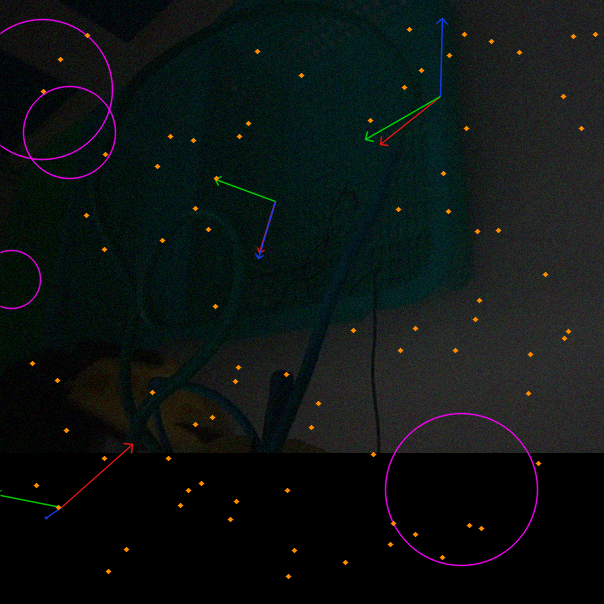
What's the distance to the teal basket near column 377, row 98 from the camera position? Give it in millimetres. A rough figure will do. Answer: The teal basket near column 377, row 98 lies at roughly 542 millimetres from the camera.
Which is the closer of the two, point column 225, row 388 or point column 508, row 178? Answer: Of point column 508, row 178 and point column 225, row 388, the one nearer the lens is point column 508, row 178.
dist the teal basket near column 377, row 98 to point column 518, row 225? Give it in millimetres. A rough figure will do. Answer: The vector from the teal basket near column 377, row 98 to point column 518, row 225 has a length of 196 millimetres.
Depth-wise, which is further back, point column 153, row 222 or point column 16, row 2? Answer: Of the pair point column 153, row 222 and point column 16, row 2, the one farther out is point column 153, row 222.
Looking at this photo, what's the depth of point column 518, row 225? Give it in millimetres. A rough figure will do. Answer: Looking through the camera, point column 518, row 225 is about 412 millimetres away.
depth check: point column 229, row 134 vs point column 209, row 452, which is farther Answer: Of point column 229, row 134 and point column 209, row 452, the one sitting further away is point column 229, row 134.
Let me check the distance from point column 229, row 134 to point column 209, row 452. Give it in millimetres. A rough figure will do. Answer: The actual distance between point column 229, row 134 and point column 209, row 452 is close to 505 millimetres.
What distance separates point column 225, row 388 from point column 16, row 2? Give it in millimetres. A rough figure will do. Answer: Point column 225, row 388 and point column 16, row 2 are 495 millimetres apart.
